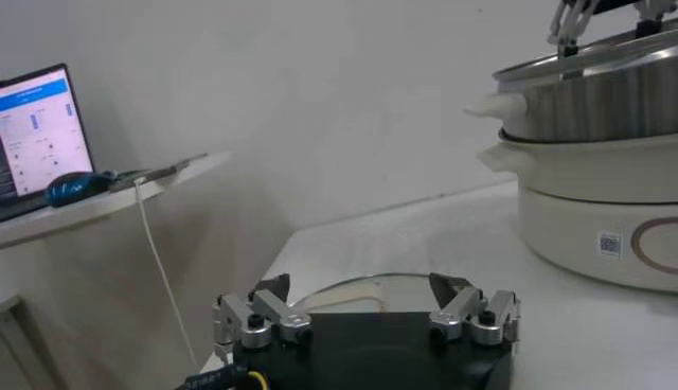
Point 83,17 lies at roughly 0.698 meters from the camera.
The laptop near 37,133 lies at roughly 0.688 meters from the camera.
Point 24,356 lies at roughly 1.002 meters from the camera.
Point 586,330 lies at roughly 0.294 meters from the camera.
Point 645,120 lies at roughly 0.261 meters from the camera.
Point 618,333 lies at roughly 0.282 meters from the camera.
